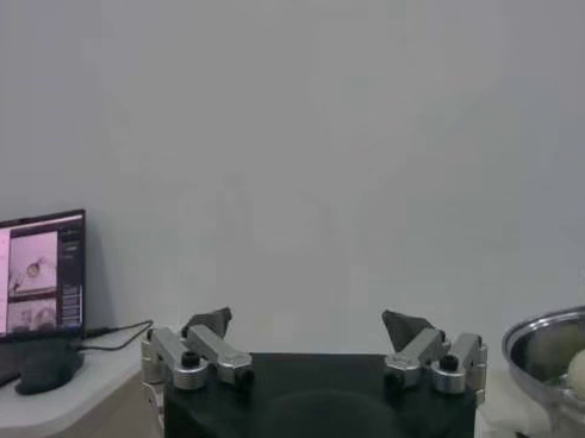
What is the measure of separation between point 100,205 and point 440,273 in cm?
67.0

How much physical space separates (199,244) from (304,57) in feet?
1.313

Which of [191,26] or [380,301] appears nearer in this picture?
[380,301]

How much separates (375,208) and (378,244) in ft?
0.206

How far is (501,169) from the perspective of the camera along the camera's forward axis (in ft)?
2.119

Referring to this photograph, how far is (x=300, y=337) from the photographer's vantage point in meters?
0.719

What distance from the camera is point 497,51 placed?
2.113 feet

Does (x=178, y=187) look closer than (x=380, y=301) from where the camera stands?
No

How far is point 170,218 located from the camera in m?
0.771

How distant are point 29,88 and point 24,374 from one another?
2.005ft

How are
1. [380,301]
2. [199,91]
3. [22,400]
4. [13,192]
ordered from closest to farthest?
[22,400], [380,301], [199,91], [13,192]

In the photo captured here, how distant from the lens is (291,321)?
0.722 meters

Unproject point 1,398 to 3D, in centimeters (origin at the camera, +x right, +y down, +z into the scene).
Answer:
(-37.8, 23.3, 50.5)

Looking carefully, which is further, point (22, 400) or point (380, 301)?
point (380, 301)

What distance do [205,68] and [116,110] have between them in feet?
0.676

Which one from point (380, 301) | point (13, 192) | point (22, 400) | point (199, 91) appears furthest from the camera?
point (13, 192)

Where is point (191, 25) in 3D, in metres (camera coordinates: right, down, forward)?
(-0.196, -0.374, 0.757)

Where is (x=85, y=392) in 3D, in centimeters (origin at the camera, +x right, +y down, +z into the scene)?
(-26.2, 21.9, 49.0)

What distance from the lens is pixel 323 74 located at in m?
0.707

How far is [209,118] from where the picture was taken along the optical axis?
753 mm

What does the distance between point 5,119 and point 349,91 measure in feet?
2.421

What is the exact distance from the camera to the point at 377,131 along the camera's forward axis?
2.259 ft

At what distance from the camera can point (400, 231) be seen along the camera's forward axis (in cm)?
68.2
